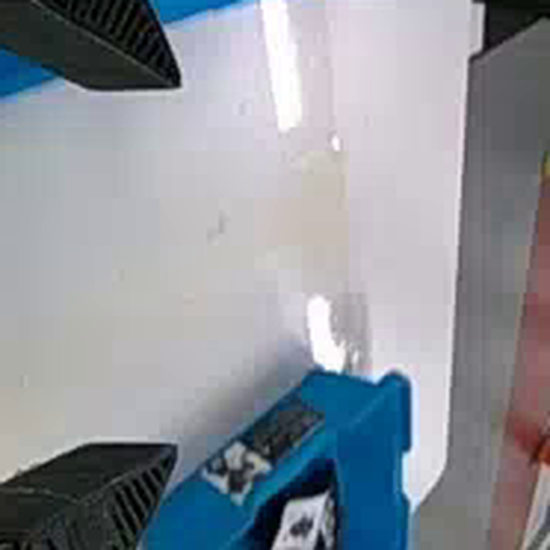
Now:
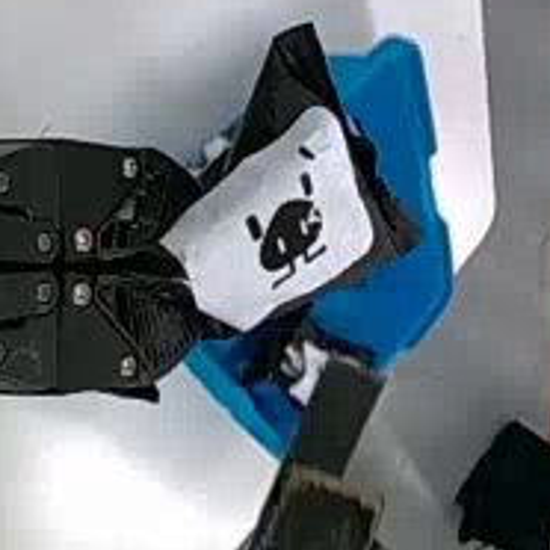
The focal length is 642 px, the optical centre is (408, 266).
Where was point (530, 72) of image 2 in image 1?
[479, 289]
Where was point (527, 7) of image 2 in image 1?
[481, 235]
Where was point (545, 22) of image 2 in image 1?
[496, 247]
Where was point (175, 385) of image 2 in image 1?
out of view
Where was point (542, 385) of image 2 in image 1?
out of view
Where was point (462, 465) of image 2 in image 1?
out of view
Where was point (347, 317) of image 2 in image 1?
out of view
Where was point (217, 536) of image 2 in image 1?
out of view
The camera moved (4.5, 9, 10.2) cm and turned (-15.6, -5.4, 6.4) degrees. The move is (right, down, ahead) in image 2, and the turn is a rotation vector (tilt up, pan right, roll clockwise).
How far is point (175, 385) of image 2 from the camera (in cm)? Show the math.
Match in image 1: out of view, so can't triangulate
Depth by eye: about 48.3 cm
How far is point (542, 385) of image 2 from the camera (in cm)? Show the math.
Match in image 1: out of view, so can't triangulate
Depth by eye: about 561.2 cm
